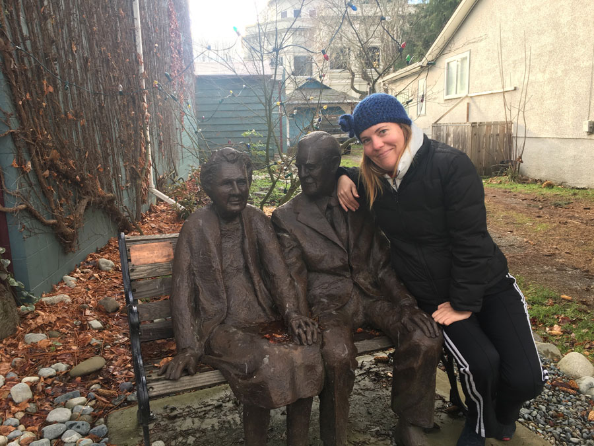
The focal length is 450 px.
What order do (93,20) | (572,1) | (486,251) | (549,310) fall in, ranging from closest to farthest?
1. (486,251)
2. (549,310)
3. (93,20)
4. (572,1)

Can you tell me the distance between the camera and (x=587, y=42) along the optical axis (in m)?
9.84

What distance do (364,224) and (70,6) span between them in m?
4.15

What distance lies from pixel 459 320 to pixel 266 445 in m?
1.28

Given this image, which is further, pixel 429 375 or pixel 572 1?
pixel 572 1

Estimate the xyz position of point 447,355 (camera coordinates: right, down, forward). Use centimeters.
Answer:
(97, 85, 294)

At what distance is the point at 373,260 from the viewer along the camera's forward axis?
3.00 meters

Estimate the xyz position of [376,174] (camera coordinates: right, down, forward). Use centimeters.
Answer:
(47, -29, 271)

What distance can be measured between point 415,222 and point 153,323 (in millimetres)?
1711

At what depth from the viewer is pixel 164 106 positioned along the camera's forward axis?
30.4 ft

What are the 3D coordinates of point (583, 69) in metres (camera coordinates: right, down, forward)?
(6.30, -3.38, 9.97)

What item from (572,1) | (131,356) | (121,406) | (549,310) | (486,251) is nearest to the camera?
(486,251)

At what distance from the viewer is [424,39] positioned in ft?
68.4

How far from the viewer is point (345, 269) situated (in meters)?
2.97

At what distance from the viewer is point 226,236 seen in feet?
9.05

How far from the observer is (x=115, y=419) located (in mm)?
2920

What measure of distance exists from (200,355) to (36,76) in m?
3.23

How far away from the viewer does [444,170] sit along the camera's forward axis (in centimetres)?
248

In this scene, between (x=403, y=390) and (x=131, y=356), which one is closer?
(x=403, y=390)

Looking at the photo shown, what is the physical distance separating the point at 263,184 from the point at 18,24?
641cm

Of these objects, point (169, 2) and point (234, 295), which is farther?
point (169, 2)

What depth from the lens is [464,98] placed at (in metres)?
15.1

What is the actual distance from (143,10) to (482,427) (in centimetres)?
809
